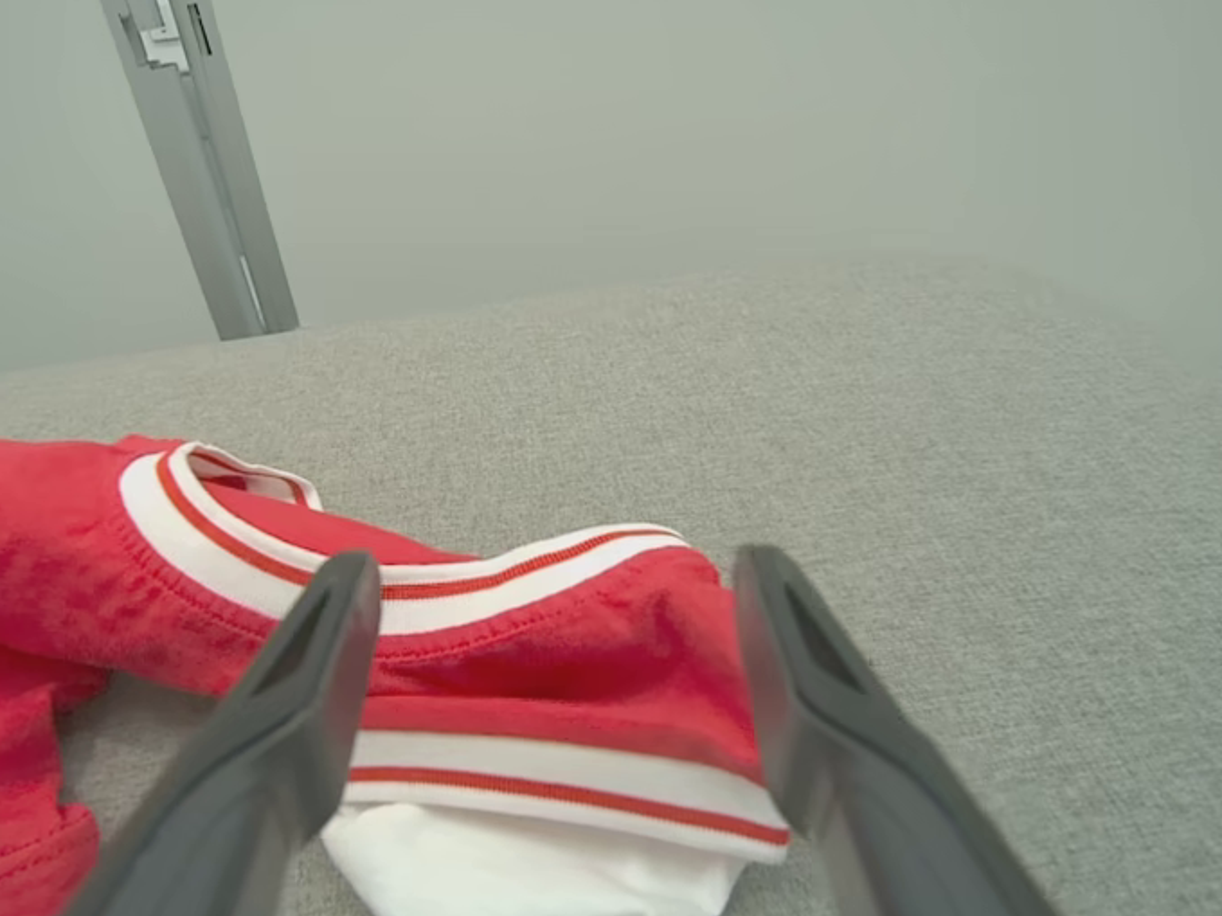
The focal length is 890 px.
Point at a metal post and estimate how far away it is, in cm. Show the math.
Location: (184, 92)
Opposite edges: (137, 104), (231, 79)
Apparent size = sqrt((231 - 137)^2 + (104 - 79)^2) = 97 px
True size: about 7.4 cm
Distance from the camera = focal length * true size / apparent size = 890 * 7.4 / 97 = 67.9 cm
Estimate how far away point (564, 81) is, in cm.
70.0
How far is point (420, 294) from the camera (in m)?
0.79
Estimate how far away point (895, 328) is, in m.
0.39
